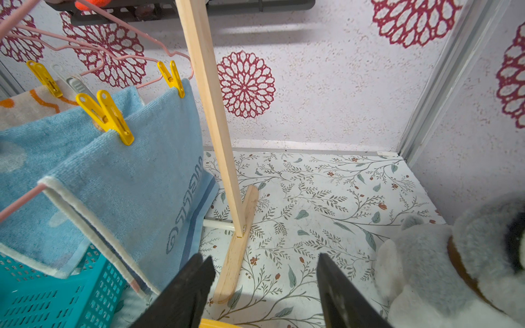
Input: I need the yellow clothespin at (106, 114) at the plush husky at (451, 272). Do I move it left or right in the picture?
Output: right
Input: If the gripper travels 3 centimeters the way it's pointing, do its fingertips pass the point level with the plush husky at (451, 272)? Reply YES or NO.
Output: NO
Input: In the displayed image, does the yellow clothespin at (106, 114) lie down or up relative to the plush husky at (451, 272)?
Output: up
